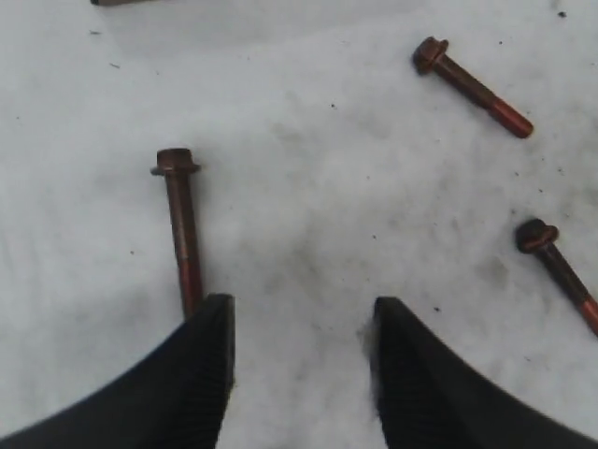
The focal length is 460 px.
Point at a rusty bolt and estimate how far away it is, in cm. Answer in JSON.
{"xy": [179, 225], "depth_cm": 18.9}
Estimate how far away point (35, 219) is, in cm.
18.8
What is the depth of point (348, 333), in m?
0.209
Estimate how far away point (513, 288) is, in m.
0.228
